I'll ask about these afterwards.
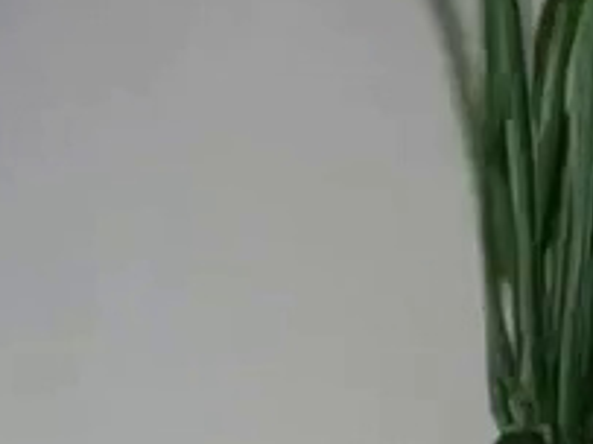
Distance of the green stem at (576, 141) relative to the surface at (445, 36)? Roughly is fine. Somewhere around 19 centimetres.
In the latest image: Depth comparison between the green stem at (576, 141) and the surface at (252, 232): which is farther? That's the surface at (252, 232).
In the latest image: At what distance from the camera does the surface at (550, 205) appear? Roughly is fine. The surface at (550, 205) sits about 10 centimetres away.
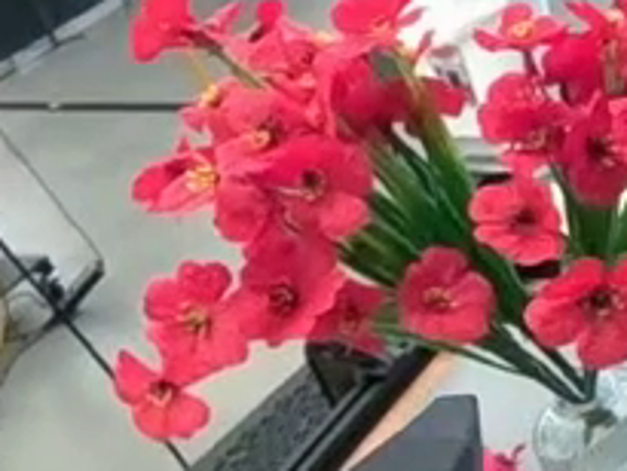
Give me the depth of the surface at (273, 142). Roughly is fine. Looks like 35 centimetres.
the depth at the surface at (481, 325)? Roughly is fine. That's 34 centimetres.
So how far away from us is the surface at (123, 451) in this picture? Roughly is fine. Somewhere near 231 centimetres.
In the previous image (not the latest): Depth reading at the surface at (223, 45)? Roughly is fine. Depth: 31 centimetres.
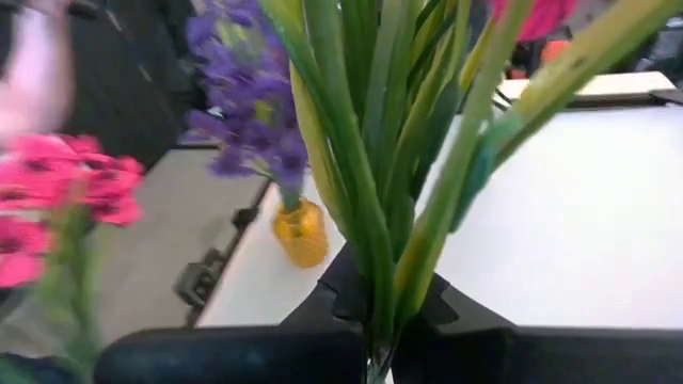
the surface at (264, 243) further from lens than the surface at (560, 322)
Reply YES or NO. YES
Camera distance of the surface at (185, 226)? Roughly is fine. I'd estimate 193 centimetres.
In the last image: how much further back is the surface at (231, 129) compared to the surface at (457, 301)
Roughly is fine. 18 centimetres.
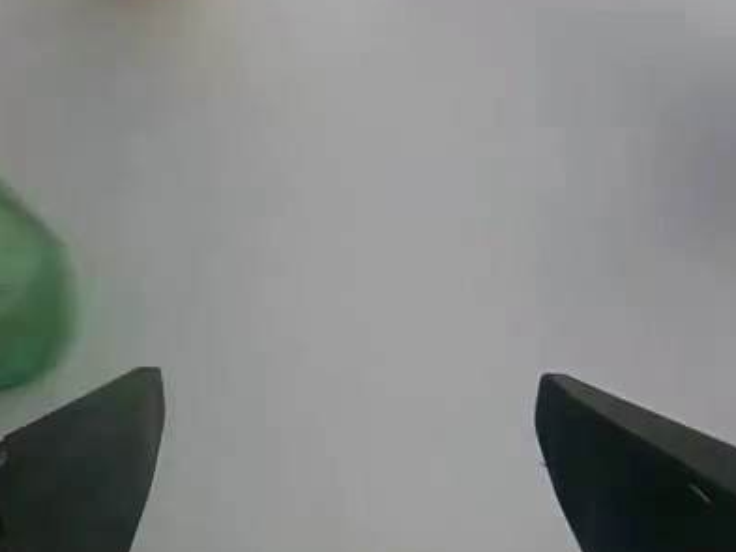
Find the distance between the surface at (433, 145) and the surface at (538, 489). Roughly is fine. Just about 18 centimetres.
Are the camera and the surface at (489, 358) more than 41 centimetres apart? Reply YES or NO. NO
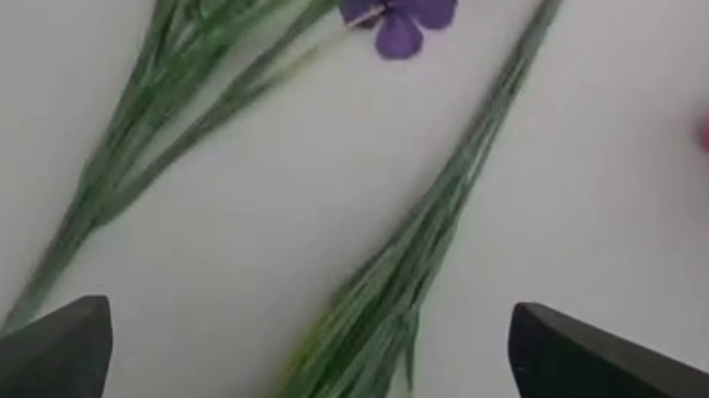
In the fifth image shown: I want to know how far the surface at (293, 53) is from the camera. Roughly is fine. Looks like 21 centimetres.
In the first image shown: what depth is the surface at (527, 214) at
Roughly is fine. Depth: 10 centimetres.
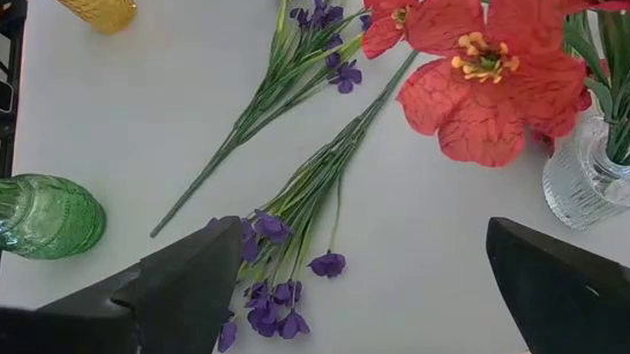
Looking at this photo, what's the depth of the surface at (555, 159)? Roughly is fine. The camera is 28 centimetres from the surface at (555, 159).
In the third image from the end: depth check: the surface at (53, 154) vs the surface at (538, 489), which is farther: That would be the surface at (53, 154).
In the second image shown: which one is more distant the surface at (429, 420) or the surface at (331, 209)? The more distant is the surface at (331, 209).
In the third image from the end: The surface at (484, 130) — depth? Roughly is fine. Maybe 34 centimetres.
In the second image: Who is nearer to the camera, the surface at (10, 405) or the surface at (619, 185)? The surface at (619, 185) is the nearer one.
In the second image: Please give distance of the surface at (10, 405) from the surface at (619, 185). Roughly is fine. That's roughly 255 centimetres.
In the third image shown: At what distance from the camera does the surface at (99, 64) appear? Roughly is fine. I'd say 209 centimetres.
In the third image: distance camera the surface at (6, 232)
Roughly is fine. I'd estimate 16 centimetres.
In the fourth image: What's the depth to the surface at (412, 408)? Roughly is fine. About 25 centimetres.
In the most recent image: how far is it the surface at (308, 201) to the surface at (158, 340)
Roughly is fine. Roughly 26 centimetres in a straight line.
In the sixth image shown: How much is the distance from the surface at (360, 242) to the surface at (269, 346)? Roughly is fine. My estimate is 11 centimetres.
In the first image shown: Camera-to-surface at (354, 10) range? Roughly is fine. I'd say 29 centimetres.
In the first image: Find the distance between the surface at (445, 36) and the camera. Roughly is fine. 28 centimetres.
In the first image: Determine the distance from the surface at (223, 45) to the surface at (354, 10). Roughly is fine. I get 4 centimetres.
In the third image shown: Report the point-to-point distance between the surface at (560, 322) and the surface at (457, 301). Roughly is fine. My estimate is 41 centimetres.
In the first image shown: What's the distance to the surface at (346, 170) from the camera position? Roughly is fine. It's 29 centimetres away.
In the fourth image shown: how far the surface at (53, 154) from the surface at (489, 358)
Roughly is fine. approx 25 centimetres
